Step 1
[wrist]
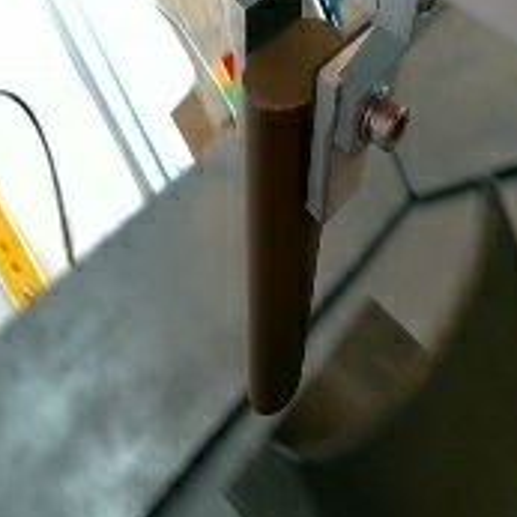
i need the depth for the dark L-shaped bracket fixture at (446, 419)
Approximately 15.9cm
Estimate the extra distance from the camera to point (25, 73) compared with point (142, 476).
Approximately 19.1cm
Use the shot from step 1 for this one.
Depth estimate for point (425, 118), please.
Approximately 46.2cm
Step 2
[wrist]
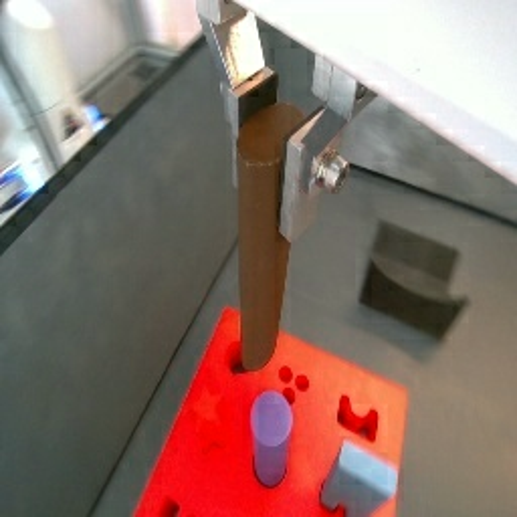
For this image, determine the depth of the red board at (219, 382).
Approximately 36.6cm
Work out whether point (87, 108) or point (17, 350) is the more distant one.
Point (87, 108)
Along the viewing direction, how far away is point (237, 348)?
Approximately 40.0cm
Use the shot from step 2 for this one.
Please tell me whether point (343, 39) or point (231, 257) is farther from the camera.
Point (231, 257)
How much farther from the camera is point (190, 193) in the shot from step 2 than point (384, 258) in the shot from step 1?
6.3cm
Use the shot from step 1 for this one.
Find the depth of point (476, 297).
Approximately 17.1cm
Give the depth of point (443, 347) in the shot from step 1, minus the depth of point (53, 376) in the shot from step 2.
-17.9cm
